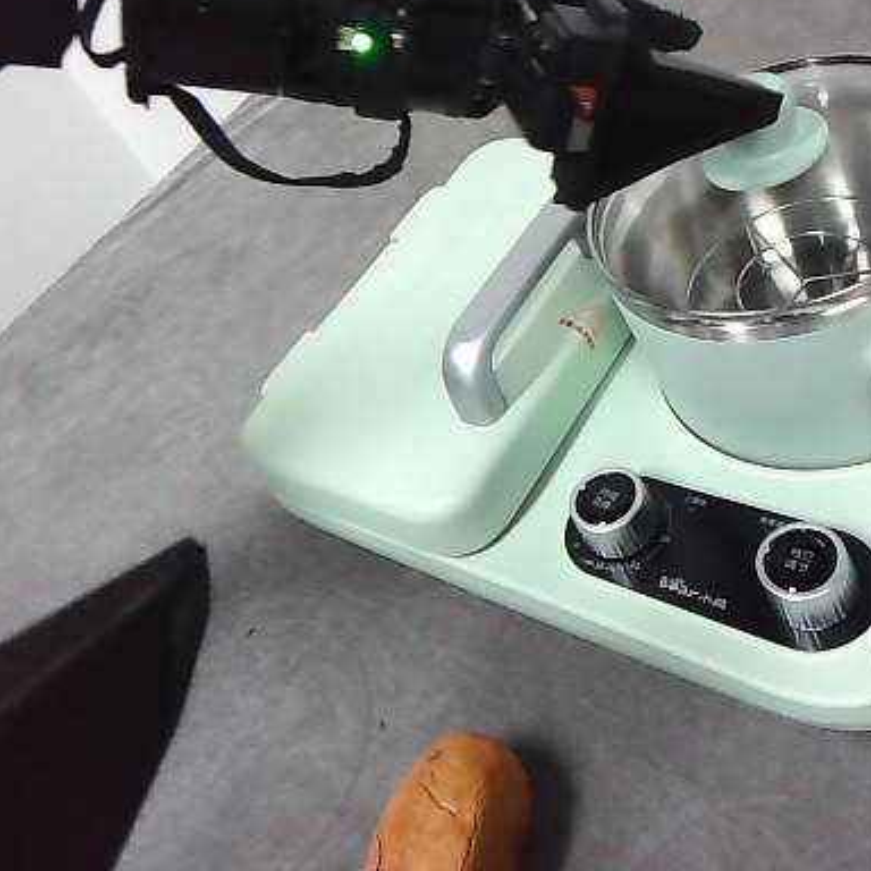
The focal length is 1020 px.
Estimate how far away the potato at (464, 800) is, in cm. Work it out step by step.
True span ≈ 5.4 cm
Opposite edges: (391, 800), (529, 800)
Span in the image = 529 - 391 = 138 px
Depth = focal length · true span / span in the image = 1020 · 5.4 / 138 = 39.9 cm
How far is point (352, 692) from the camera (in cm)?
49.6
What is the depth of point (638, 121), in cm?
35.9
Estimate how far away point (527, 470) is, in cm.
45.9
